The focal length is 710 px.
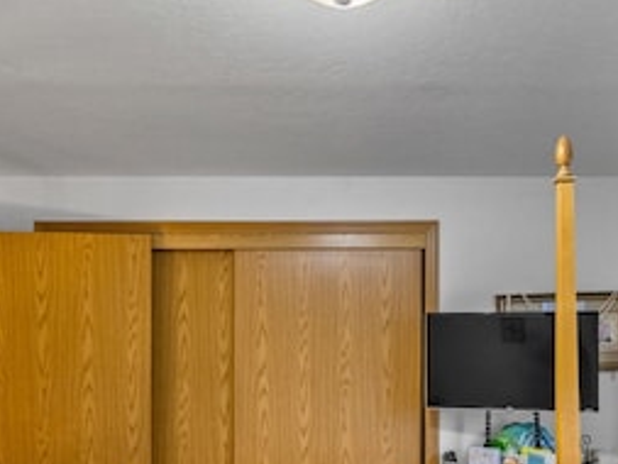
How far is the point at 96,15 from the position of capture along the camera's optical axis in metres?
1.84

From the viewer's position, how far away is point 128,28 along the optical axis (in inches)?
74.9

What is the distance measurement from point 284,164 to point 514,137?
1.03 meters

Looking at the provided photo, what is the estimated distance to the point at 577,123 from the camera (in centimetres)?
262

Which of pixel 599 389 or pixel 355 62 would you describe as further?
pixel 599 389

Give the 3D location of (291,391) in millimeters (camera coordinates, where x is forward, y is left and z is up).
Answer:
(3357, 79, -782)

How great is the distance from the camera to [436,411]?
10.8 ft

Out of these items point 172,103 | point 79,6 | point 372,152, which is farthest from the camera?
point 372,152

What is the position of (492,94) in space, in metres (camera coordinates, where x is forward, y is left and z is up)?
(2.32, -0.59, 0.42)

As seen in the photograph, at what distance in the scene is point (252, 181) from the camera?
11.7 feet

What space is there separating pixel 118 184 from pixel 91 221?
22 cm

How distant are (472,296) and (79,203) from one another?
1977 millimetres

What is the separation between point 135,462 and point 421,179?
189cm

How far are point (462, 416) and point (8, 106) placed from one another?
2296mm

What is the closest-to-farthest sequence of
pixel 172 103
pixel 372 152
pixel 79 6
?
pixel 79 6 → pixel 172 103 → pixel 372 152

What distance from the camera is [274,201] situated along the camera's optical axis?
3529 millimetres

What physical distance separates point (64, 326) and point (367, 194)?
1535 mm

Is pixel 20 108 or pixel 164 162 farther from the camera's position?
pixel 164 162

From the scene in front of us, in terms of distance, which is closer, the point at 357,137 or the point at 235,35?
the point at 235,35

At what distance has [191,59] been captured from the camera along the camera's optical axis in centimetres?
210

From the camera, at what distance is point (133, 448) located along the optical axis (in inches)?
123

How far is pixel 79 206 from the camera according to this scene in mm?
3602

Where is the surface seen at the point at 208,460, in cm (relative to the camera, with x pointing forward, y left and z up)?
(339, 49, -113)
